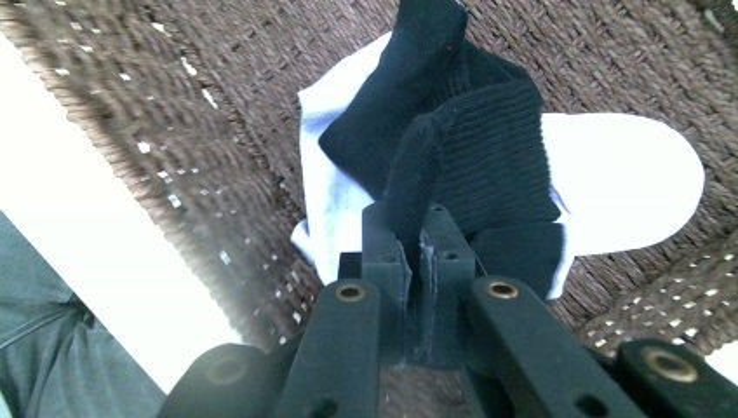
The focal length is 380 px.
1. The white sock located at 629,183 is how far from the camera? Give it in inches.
Somewhere near 8.0 in.
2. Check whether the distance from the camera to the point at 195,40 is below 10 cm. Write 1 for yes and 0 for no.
0
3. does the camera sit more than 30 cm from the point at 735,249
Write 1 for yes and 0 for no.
0
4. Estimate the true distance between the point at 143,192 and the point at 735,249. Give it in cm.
About 27.5 cm.
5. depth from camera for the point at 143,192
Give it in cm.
The point at 143,192 sits about 12.6 cm away.
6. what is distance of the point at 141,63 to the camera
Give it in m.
Close to 0.180 m.
